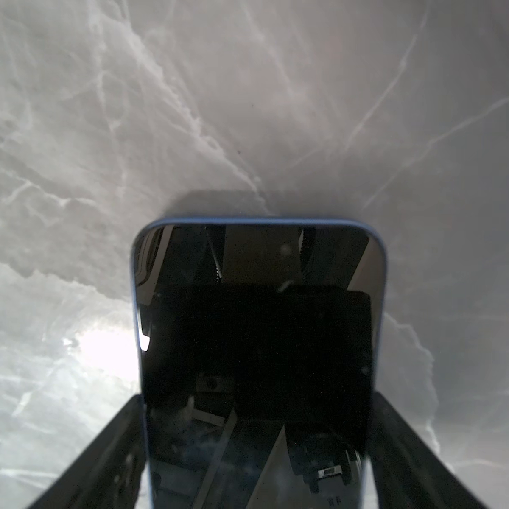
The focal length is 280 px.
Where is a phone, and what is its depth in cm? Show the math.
Location: (261, 295)
Edges: (140, 363), (374, 363)
Apparent span = 374 − 140 = 234 px
Physical span ≈ 6.9 cm
Depth = focal length × physical span ÷ apparent span = 280 × 6.9 ÷ 234 = 8.3 cm
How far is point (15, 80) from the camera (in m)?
0.079
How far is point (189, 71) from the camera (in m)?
0.079
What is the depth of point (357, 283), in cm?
8.2
